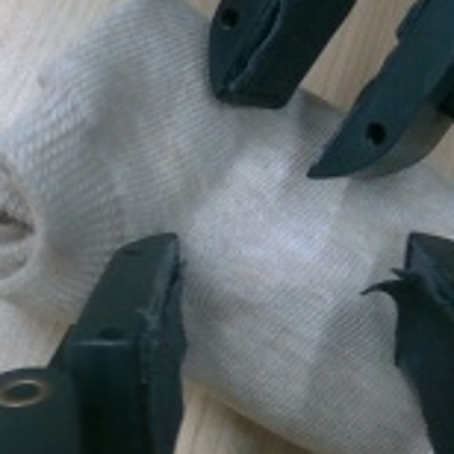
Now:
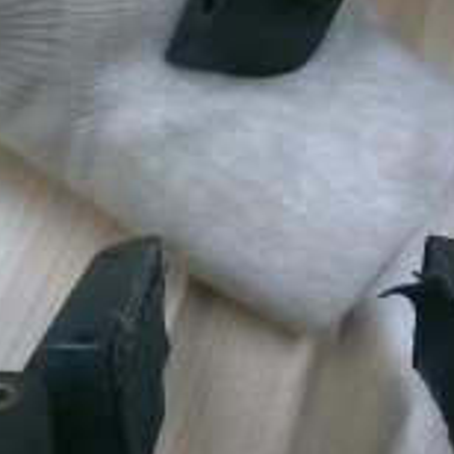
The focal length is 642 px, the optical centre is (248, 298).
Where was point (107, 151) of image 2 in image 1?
hidden
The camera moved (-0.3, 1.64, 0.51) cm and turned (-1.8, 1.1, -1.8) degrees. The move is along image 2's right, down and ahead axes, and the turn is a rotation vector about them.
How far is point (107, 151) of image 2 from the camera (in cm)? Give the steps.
Same point in image 1: hidden, so can't triangulate
Estimated depth ≈ 9.3 cm
